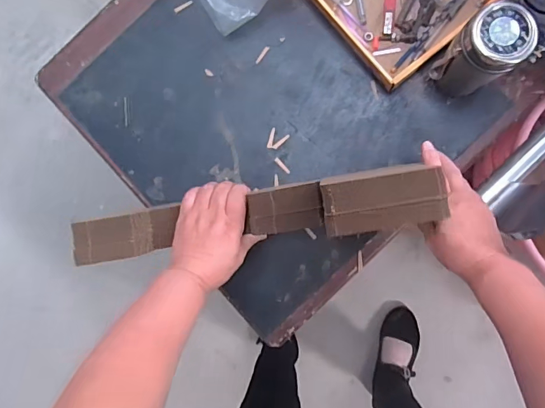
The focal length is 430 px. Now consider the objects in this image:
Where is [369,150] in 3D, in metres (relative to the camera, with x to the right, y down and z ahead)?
(0.147, -0.082, 0.630)

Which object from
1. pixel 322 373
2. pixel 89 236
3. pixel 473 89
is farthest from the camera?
pixel 322 373

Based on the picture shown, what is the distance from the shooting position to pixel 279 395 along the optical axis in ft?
3.06

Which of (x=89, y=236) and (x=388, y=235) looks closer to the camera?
(x=89, y=236)

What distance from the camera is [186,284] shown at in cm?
44.9

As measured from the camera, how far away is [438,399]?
3.580 ft

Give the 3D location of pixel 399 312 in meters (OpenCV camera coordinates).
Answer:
(0.312, 0.256, 1.059)

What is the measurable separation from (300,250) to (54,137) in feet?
2.93

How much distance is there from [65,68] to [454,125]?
0.63 m

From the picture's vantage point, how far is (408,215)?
1.278 ft

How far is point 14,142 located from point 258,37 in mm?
931

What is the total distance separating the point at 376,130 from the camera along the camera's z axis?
0.63 metres

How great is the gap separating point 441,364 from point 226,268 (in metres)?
0.82

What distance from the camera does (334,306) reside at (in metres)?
1.15

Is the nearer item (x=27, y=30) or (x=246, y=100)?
(x=246, y=100)

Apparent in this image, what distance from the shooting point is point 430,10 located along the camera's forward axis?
58.4 centimetres

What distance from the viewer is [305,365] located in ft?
3.77

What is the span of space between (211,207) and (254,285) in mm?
213

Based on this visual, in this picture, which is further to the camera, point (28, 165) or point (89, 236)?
point (28, 165)

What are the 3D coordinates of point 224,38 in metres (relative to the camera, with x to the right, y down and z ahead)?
(-0.073, -0.260, 0.652)

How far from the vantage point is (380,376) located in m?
1.06

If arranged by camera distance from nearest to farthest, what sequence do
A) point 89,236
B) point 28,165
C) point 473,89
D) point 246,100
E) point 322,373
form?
point 89,236
point 473,89
point 246,100
point 322,373
point 28,165

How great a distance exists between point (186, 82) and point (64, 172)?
2.288 ft
